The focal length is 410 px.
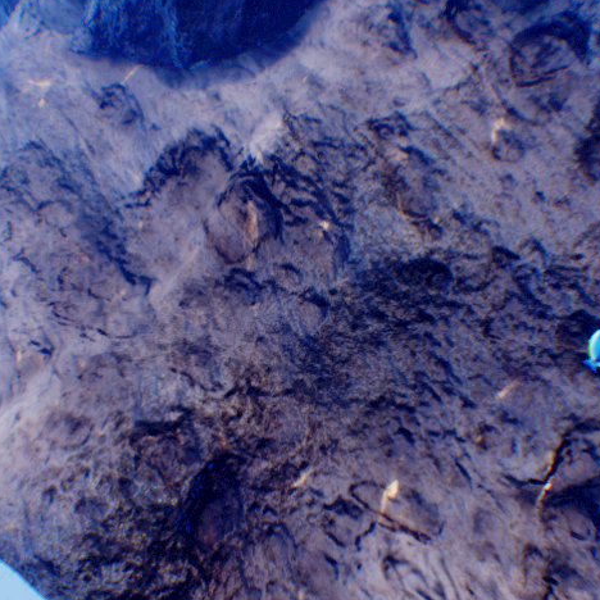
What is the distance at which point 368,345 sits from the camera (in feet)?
11.3

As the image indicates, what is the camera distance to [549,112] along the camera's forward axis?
10.9 feet

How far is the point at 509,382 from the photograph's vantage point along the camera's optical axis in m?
3.27

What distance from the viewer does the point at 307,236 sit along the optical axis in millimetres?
3532

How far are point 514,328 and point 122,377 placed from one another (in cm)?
314

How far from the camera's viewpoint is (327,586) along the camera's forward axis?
9.81 feet

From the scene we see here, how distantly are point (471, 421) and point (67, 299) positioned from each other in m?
3.65

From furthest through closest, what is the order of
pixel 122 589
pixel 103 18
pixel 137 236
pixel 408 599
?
pixel 103 18 → pixel 137 236 → pixel 408 599 → pixel 122 589

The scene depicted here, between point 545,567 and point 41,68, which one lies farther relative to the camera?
point 41,68

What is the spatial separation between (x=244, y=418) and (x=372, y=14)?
145 inches

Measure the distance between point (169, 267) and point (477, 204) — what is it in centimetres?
270

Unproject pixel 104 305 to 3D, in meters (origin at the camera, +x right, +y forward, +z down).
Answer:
(-1.79, 3.68, 0.06)

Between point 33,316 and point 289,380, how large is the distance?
7.58 ft

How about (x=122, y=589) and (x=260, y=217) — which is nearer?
(x=122, y=589)

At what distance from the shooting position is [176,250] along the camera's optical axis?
389 centimetres

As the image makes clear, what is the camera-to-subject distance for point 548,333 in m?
3.20

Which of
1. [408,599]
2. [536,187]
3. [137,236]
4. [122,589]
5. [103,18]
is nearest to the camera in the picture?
[122,589]

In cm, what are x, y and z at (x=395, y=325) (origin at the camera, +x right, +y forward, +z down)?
(78, 341, 22)

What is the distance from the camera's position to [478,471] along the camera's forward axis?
3.19m

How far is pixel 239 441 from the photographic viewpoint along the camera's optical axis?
3.17 meters

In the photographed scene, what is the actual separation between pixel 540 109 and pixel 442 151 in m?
0.76

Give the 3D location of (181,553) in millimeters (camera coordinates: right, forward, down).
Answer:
(-872, 2828, 1859)

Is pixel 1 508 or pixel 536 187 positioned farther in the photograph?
pixel 536 187
